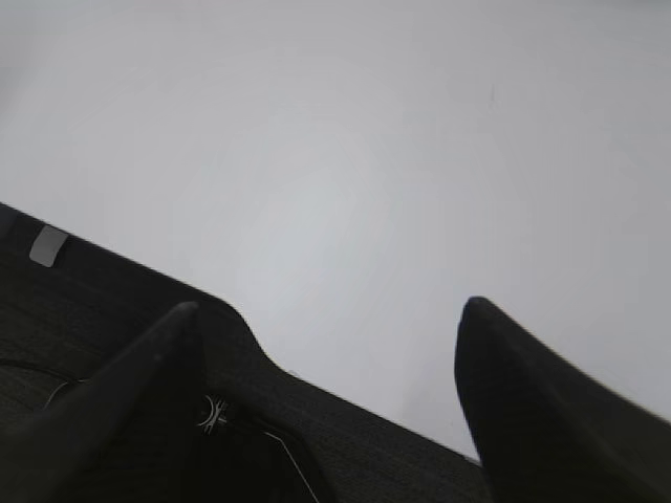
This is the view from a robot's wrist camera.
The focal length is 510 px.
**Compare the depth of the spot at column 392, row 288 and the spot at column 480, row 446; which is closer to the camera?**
the spot at column 480, row 446

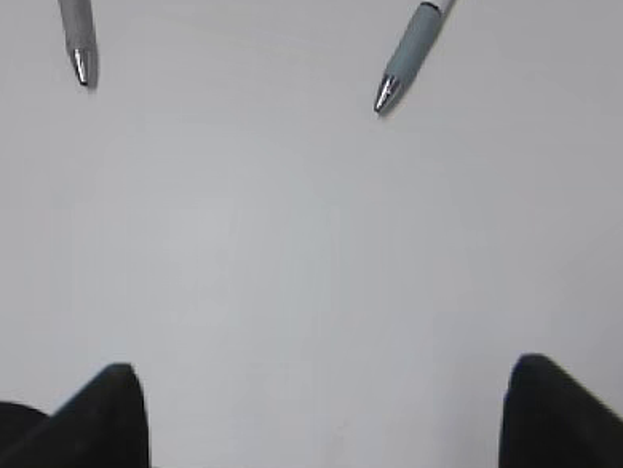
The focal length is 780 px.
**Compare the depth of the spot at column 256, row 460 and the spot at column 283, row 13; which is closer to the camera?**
the spot at column 256, row 460

